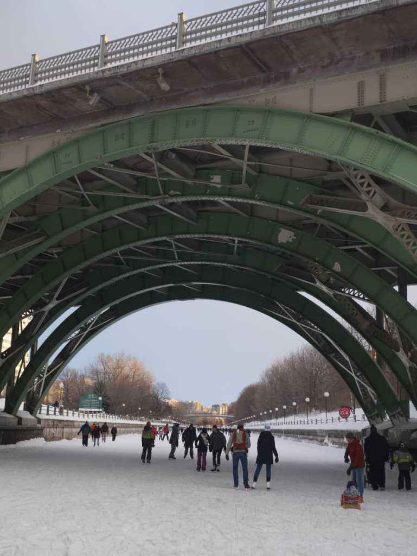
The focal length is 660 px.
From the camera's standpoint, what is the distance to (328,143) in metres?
16.3

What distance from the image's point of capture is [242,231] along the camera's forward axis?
27.6 metres

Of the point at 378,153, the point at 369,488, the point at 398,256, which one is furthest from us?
the point at 398,256

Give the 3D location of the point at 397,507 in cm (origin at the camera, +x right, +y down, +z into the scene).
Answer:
(403, 488, 1398)

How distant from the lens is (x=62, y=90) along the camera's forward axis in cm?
1986

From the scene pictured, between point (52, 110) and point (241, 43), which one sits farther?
point (52, 110)

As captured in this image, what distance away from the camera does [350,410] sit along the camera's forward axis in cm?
3244

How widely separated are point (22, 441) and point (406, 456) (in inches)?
1022

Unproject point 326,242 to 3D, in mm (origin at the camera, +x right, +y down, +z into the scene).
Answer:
(4877, -1443, 27078)

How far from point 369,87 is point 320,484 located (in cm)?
1104

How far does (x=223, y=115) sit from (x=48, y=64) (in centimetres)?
642

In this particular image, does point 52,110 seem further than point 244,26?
Yes

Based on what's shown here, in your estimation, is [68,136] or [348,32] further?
[68,136]

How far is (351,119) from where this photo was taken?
16750mm

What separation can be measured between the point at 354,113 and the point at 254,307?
27.4m

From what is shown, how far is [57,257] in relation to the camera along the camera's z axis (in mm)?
32156

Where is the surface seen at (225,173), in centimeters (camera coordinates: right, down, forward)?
(60, -371, 2334)

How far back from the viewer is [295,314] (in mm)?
40906

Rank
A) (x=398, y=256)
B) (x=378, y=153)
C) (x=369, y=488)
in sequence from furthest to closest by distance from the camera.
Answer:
(x=398, y=256) → (x=369, y=488) → (x=378, y=153)

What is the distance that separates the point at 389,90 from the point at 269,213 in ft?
39.4

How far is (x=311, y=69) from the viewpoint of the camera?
17.0 m

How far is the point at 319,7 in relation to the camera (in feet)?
52.1

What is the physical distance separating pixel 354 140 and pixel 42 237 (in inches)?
585
